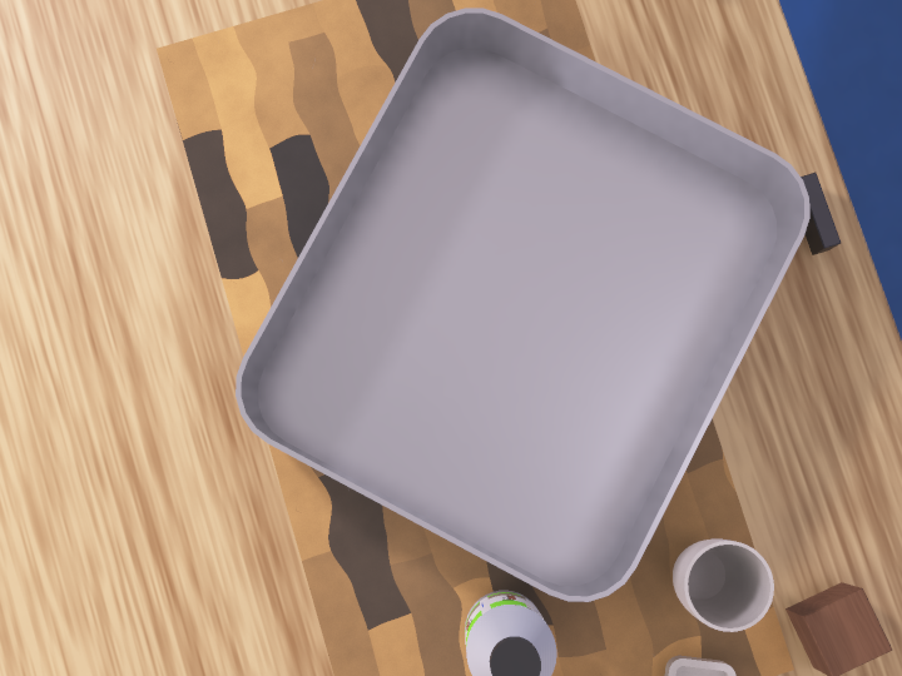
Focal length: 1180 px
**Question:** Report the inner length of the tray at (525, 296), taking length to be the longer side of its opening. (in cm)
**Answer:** 32.9 cm

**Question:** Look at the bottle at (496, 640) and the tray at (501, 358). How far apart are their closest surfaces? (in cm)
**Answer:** 1.3 cm

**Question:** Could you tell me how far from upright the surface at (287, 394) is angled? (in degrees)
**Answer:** 90 deg

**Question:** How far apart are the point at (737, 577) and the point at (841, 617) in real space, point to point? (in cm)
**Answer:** 7.3 cm

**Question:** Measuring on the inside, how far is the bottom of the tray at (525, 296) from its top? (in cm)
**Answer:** 6.8 cm

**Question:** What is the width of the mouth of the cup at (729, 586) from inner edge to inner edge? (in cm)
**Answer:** 5.3 cm

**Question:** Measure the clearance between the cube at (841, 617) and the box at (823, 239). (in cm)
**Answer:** 23.8 cm

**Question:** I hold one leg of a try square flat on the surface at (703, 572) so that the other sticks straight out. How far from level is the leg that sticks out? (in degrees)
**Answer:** 90 deg

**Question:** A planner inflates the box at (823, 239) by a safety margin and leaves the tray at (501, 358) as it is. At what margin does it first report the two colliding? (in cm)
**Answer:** 1.4 cm

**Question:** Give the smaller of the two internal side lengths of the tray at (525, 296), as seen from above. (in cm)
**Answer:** 28.9 cm

